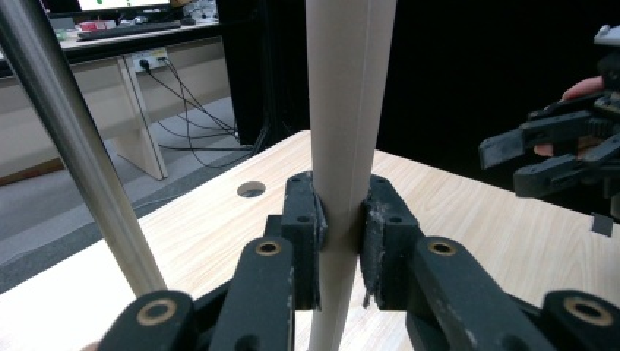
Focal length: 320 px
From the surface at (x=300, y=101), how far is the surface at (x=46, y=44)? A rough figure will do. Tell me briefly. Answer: 1.4 meters
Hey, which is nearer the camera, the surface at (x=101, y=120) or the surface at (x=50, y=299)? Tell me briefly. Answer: Closer: the surface at (x=50, y=299)
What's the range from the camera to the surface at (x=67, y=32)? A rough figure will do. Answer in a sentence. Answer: The depth is 1.5 meters.
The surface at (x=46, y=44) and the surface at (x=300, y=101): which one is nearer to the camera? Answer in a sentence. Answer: The surface at (x=46, y=44) is nearer the lens.
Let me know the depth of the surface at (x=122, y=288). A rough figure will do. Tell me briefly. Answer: Depth: 0.4 meters.
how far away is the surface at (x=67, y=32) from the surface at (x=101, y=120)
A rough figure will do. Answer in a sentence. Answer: The distance is about 0.5 meters.
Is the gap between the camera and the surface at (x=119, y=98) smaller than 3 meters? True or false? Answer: True
